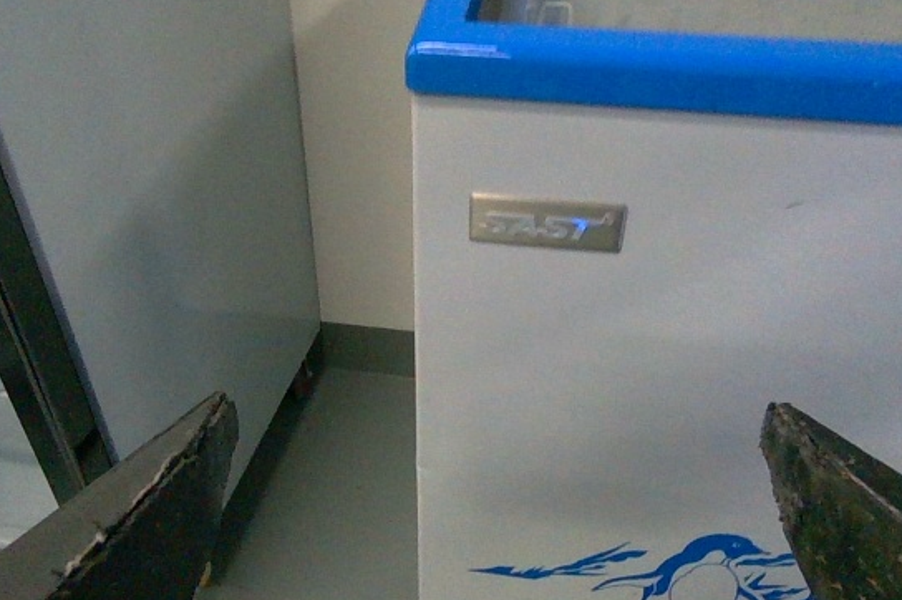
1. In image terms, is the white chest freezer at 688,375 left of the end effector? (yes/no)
no
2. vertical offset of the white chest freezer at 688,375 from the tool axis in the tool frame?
down 5.8 inches
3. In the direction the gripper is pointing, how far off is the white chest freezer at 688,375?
7.9 inches
